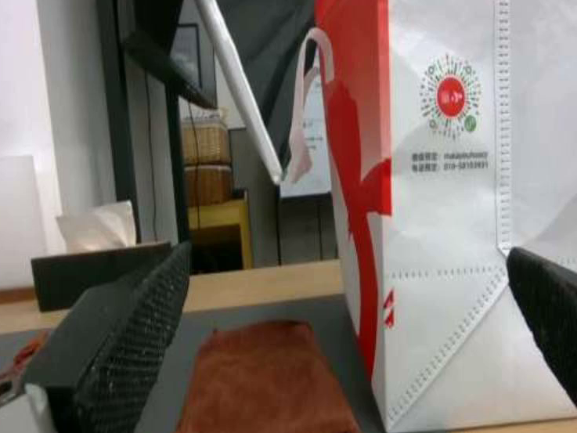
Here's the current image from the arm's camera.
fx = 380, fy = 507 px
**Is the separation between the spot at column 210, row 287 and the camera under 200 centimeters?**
yep

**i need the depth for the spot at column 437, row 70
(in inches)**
10.4 inches.

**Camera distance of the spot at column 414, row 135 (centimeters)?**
I'd estimate 26.9 centimeters.

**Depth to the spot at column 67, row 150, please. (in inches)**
It's roughly 36.6 inches from the lens.

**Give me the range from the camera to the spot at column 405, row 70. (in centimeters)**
The spot at column 405, row 70 sits about 26.6 centimeters away.

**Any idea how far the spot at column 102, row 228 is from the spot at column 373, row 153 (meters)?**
About 0.637 meters.

